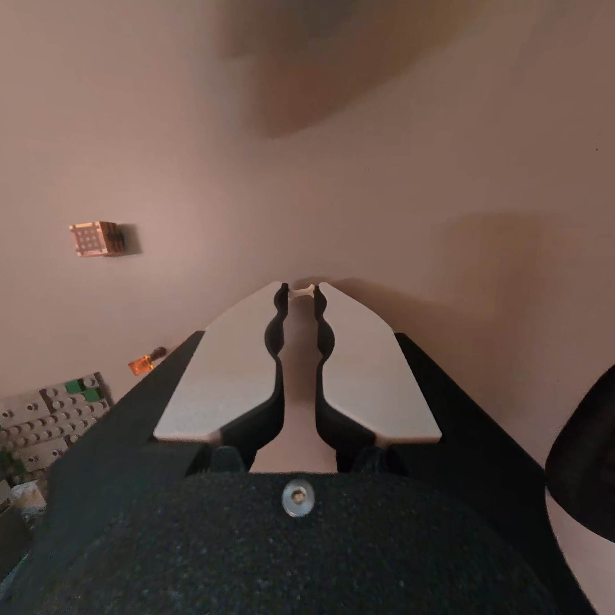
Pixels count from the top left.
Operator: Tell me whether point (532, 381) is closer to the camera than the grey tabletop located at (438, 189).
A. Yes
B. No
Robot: B.
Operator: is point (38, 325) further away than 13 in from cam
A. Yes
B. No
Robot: B.
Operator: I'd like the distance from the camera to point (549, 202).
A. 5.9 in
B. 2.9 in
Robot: A.
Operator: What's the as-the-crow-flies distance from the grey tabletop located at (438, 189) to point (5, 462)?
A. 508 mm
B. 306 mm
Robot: B.
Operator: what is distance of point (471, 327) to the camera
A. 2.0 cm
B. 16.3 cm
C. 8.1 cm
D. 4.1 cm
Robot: B.
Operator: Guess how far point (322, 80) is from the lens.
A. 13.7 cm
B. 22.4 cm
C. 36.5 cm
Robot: A.
